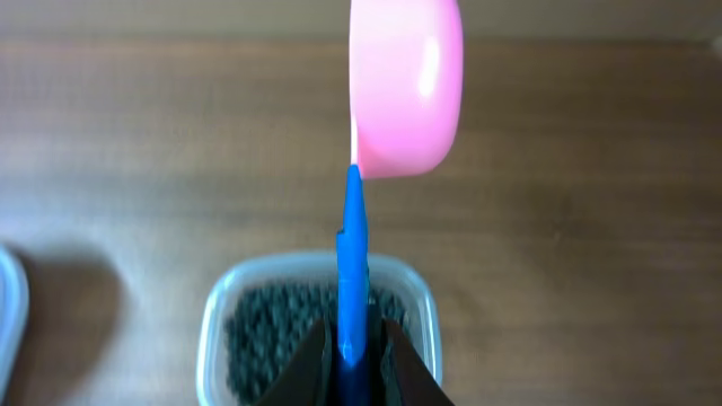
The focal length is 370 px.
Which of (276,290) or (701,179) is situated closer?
(276,290)

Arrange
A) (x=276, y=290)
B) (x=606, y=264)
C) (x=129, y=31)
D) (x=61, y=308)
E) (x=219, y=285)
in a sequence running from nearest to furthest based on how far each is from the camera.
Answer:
(x=219, y=285)
(x=276, y=290)
(x=61, y=308)
(x=606, y=264)
(x=129, y=31)

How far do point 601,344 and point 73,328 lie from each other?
457 mm

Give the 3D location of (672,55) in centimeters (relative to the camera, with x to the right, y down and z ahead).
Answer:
(39.5, -18.3, 45.4)

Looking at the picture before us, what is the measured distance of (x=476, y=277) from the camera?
0.337m

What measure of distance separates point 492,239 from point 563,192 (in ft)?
0.318

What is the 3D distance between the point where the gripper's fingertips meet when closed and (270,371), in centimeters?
19.9

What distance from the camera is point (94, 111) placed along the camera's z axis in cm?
39.9

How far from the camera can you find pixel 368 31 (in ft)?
0.358

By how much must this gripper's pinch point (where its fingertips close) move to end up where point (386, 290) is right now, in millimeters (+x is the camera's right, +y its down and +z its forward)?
(23, 35, 195)

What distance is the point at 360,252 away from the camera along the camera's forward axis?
3.43 inches

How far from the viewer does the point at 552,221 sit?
1.186ft

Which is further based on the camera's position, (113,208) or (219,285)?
(113,208)

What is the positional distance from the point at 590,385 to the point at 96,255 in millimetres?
451

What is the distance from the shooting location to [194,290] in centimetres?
32.6

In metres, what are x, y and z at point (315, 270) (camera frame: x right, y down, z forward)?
(-0.032, 0.051, 0.276)

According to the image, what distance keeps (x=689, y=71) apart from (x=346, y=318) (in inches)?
22.82

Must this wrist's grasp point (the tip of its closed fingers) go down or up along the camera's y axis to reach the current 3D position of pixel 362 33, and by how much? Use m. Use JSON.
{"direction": "up", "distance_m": 0.086}

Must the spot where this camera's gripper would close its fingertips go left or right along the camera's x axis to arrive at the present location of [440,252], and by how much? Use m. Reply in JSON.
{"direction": "right", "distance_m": 0.079}

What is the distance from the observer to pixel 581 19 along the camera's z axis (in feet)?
1.431

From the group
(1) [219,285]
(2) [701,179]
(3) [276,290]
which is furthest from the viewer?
(2) [701,179]

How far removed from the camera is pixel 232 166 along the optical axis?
14.83 inches

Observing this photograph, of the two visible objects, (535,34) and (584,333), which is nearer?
(584,333)

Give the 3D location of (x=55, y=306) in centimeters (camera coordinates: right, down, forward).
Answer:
(-26.4, 9.1, 31.7)

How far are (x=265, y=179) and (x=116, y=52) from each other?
0.257 m

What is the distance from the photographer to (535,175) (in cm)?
38.2

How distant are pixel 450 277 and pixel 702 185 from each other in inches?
11.60
